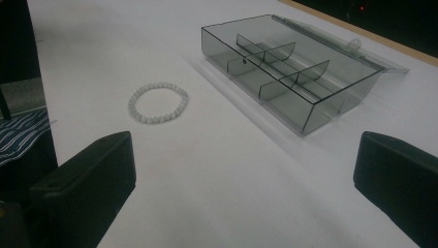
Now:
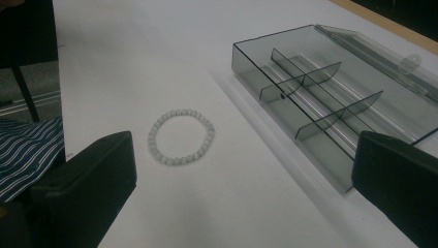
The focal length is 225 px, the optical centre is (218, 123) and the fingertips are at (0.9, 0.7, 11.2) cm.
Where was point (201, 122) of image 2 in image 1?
[176, 92]
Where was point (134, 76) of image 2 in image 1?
[113, 61]
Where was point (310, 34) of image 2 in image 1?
[268, 23]
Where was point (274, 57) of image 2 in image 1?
[239, 42]
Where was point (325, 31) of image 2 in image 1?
[280, 18]
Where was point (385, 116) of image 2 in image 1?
[335, 82]
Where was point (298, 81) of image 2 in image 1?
[259, 57]
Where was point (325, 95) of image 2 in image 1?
[286, 68]
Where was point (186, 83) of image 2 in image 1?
[161, 64]
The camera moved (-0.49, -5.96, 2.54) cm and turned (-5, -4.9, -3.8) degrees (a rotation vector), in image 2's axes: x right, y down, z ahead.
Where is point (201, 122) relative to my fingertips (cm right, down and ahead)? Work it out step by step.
Match in image 1: (176, 92)
Lens distortion: small
With the camera's turn undone = (176, 92) rotated by (5, 4.9, 3.8) degrees = (198, 70)
Parallax in y = 70 − 122 = -52 px
Pixels from centre = 70 − 123 = -53 px
Depth = (focal length × move down − pixels from centre × move ahead) ÷ parallax = (225 × (-5.96) − (-53) × 2.54) ÷ (-52) = (-1341 − (-134.62)) ÷ (-52) = -1206.38 ÷ (-52) = 23.2 cm
Right of the camera = (x − centre x) × depth ÷ focal length = (201 − 218) × 23.2 ÷ 225 = -1.8 cm
Down from the camera = (y − centre y) × depth ÷ focal length = (122 − 123) × 23.2 ÷ 225 = -0.1 cm
From the fingertips = (right, down, depth) − fingertips = (-1.8, -0.1, 23.2) − (0.9, 0.7, 11.2) = (-2.7, -0.8, 12.0) cm
Between the fingers? no
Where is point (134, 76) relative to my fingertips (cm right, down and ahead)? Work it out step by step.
Match in image 1: (113, 61)
Lens distortion: small
With the camera's turn undone = (113, 61) rotated by (5, 4.9, 3.8) degrees = (138, 36)
Parallax in y = 36 − 76 = -40 px
Pixels from centre = 36 − 123 = -87 px
Depth = (focal length × move down − pixels from centre × move ahead) ÷ parallax = (225 × (-5.96) − (-87) × 2.54) ÷ (-40) = (-1341 − (-220.98)) ÷ (-40) = -1120.02 ÷ (-40) = 28.0 cm
Right of the camera = (x − centre x) × depth ÷ focal length = (134 − 218) × 28.0 ÷ 225 = -10.5 cm
Down from the camera = (y − centre y) × depth ÷ focal length = (76 − 123) × 28.0 ÷ 225 = -5.8 cm
From the fingertips = (right, down, depth) − fingertips = (-10.5, -5.8, 28.0) − (0.9, 0.7, 11.2) = (-11.4, -6.5, 16.8) cm
Between the fingers? no
